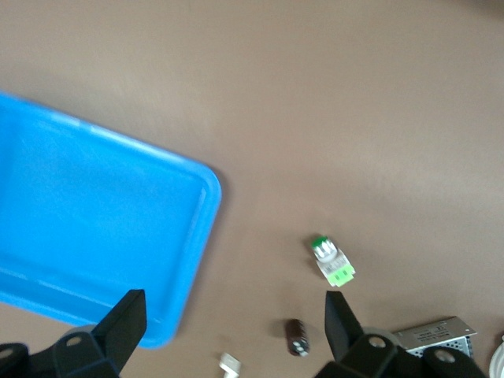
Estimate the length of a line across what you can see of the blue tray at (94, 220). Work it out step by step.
Real size ≈ 26.3 cm
Opposite edges: (52, 318), (115, 132)
Size in pixels = √((115 - 52)² + (318 - 132)²) = 196 px
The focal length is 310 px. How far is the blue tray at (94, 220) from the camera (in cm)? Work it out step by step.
Depth = focal length × real size / size in pixels = 310 × 26.3 / 196 = 41.6 cm
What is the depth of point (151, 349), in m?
0.441
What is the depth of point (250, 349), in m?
0.441
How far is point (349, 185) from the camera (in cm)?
40.4
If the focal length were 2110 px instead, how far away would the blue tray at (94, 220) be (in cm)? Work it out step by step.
Depth = focal length × real size / size in pixels = 2110 × 26.3 / 196 = 283.1 cm
